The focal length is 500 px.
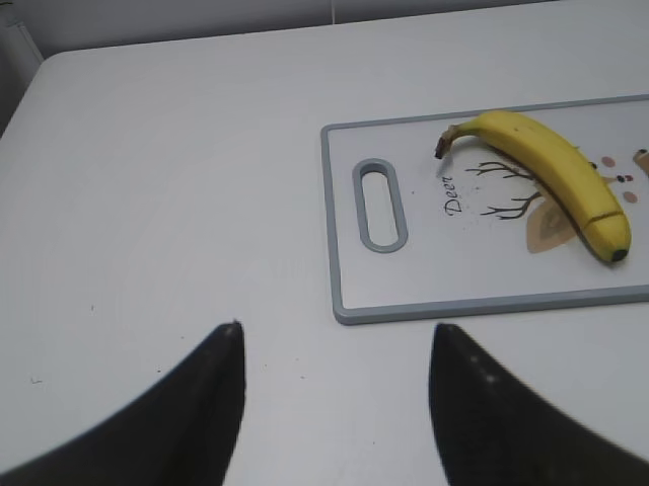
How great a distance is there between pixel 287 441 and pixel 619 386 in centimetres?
22.0

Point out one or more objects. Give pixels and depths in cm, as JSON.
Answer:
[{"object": "slot handle", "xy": [379, 204], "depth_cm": 44.4}]

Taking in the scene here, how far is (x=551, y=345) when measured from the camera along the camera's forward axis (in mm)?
352

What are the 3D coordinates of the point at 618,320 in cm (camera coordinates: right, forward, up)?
(20.8, 36.0, -6.7)

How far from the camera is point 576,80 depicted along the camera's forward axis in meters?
0.535

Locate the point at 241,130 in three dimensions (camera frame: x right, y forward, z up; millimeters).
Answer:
(-91, 531, 104)

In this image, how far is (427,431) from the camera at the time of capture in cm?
32.1

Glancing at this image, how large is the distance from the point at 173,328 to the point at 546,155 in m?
0.334

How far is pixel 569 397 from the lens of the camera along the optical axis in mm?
328

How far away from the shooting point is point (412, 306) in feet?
1.215

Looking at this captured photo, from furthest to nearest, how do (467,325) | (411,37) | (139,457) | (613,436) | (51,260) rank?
(411,37) > (51,260) > (467,325) > (613,436) > (139,457)

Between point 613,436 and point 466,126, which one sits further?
point 466,126

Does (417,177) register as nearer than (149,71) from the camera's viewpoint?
Yes

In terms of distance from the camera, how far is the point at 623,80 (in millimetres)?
528

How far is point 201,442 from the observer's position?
0.287 feet

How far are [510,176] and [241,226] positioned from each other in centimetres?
24.4

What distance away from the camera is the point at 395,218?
0.428 meters

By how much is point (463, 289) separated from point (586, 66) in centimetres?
33.5
